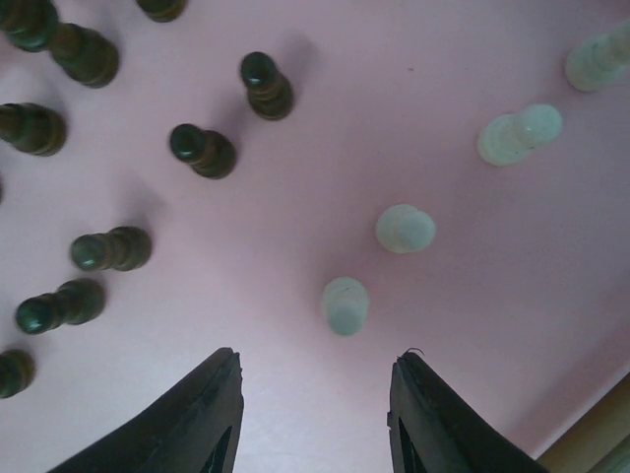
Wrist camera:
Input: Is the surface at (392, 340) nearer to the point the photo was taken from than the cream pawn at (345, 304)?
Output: No.
